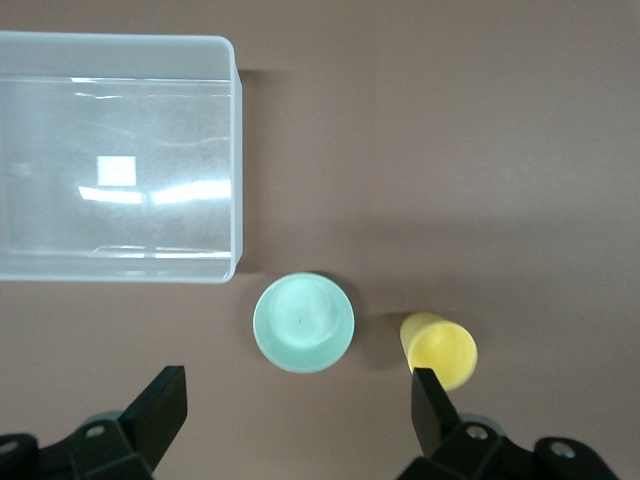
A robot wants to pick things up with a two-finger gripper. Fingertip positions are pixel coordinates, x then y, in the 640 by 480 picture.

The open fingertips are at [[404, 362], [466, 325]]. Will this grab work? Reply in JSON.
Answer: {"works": true}

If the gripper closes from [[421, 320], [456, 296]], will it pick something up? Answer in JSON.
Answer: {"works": false, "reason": "finger_hits_object"}

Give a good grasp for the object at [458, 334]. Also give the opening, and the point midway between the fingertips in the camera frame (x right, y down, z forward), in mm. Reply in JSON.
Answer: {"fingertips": [[440, 384], [444, 311]], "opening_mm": 90, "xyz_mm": [141, 122, 455]}

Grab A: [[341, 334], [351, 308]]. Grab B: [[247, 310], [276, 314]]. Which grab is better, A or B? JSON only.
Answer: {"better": "B", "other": "too_narrow"}

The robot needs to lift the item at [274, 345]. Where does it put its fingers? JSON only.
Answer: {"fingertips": [[332, 320], [360, 322]]}

